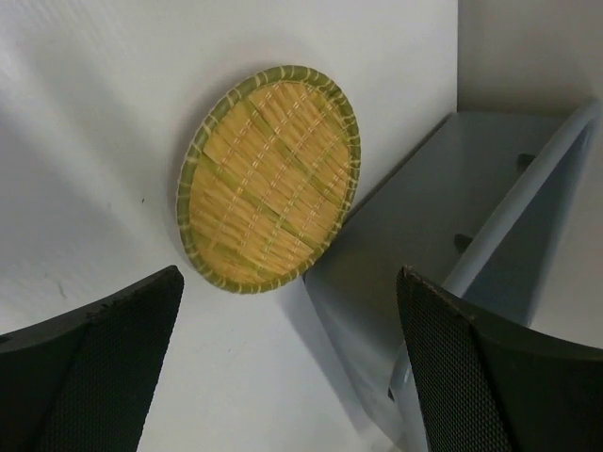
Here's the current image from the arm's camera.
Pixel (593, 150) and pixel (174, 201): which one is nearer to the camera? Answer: Pixel (174, 201)
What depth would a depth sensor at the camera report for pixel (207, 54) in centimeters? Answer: 22.3 cm
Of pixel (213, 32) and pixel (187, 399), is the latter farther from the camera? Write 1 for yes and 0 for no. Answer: 1
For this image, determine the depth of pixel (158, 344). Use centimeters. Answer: 12.4 cm
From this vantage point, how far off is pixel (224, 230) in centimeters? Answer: 26.6 cm
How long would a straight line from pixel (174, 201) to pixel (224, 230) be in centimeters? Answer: 4.0 cm
